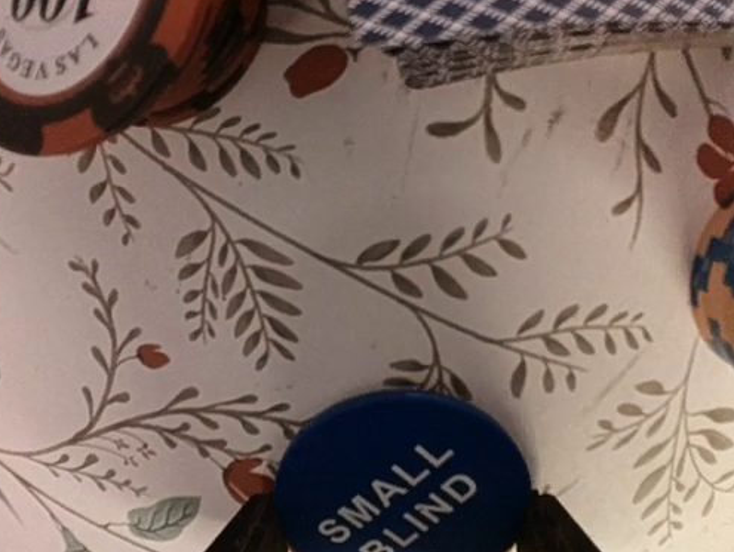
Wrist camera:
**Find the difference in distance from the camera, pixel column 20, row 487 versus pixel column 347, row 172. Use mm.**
by 21 mm

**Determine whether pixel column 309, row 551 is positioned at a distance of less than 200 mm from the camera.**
yes

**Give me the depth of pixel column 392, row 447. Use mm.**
It's 86 mm away.

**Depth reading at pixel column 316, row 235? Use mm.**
Close to 84 mm.

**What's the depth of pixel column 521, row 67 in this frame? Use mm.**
Depth: 71 mm.

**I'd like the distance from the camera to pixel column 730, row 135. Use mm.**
Maybe 76 mm.

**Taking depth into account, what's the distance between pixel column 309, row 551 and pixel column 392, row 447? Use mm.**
29 mm or so.

